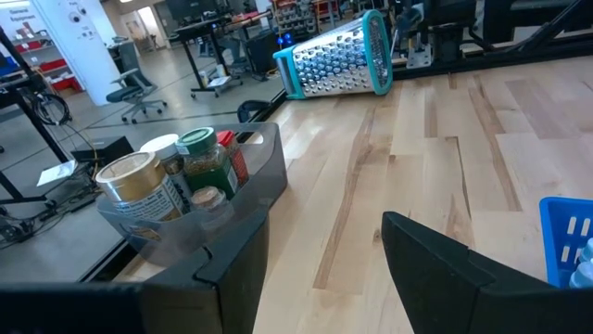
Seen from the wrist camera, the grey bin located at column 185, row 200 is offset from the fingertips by 14.0 centimeters left.
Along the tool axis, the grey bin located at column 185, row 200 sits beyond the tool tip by 21.2 centimeters.
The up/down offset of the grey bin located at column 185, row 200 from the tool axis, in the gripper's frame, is 9.4 centimeters down.
